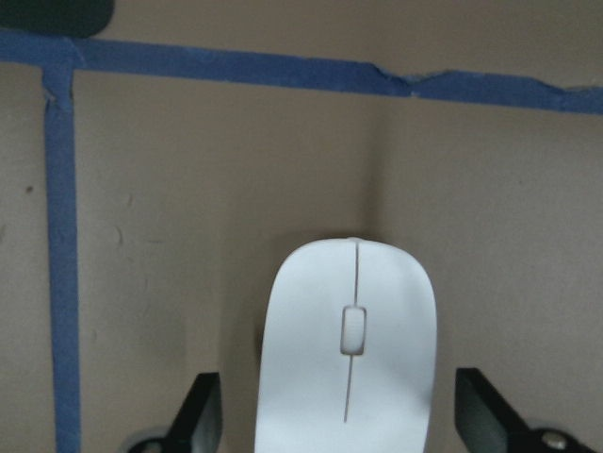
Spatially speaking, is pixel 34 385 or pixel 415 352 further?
pixel 34 385

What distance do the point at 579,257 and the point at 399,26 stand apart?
10.5 centimetres

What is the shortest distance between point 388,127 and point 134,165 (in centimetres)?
8.8

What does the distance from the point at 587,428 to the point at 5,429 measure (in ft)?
0.758

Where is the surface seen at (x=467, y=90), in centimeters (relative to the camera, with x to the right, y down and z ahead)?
(5.5, -4.6, 14.7)

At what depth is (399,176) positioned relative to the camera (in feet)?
0.501

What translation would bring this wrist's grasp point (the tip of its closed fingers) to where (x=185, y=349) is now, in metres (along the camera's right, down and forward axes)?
(-0.056, -0.011, 0.005)

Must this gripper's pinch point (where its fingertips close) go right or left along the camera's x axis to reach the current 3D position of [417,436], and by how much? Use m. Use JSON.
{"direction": "right", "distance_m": 0.028}

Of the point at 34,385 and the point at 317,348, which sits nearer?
the point at 317,348

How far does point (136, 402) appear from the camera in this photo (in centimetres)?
16.9

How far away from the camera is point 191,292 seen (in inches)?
6.30

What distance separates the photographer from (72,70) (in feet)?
0.471

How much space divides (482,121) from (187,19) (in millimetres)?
104

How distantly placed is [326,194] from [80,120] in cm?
8.7

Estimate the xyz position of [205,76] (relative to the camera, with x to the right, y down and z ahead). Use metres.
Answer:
(-0.032, -0.049, 0.145)

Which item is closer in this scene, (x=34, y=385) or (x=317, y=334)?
(x=317, y=334)

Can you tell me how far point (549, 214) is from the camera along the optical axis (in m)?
0.156

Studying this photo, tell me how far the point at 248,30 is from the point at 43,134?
0.077m

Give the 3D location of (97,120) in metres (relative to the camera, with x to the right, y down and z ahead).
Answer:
(-0.069, -0.036, 0.147)

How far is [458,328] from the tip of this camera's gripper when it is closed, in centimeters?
5.0

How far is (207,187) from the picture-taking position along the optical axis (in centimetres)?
15.2

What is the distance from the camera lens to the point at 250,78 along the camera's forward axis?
5.72 inches

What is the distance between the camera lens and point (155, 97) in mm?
146

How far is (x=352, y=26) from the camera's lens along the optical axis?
14.2 centimetres
